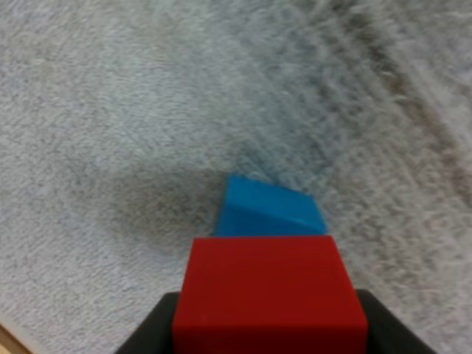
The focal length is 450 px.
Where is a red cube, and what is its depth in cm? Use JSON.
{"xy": [266, 295], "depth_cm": 9.1}
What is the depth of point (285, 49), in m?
0.178
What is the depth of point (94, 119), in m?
0.186
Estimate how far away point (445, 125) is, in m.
0.188
